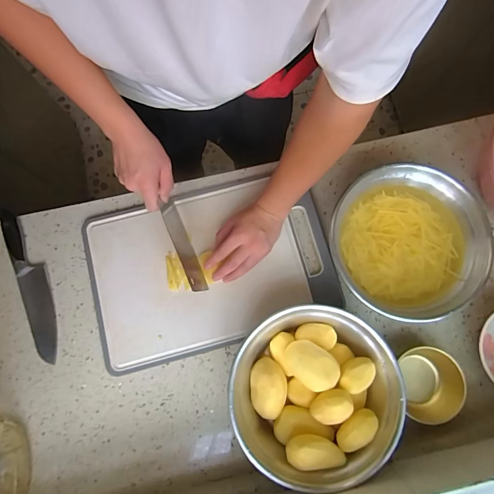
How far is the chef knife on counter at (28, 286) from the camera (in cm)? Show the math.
Edges: (11, 213), (54, 363)
Real span ≈ 28.0 cm
Span in the image = √((54 - 11)² + (363 - 213)²) = 156 px
Focal length ≈ 340 px
Depth = focal length × real span / span in the image = 340 × 28.0 / 156 = 61.0 cm
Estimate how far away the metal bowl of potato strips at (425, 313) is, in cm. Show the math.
Edges: (329, 242), (493, 242)
Real span ≈ 28.1 cm
Span in the image = 493 - 329 = 164 px
Depth = focal length × real span / span in the image = 340 × 28.1 / 164 = 58.3 cm
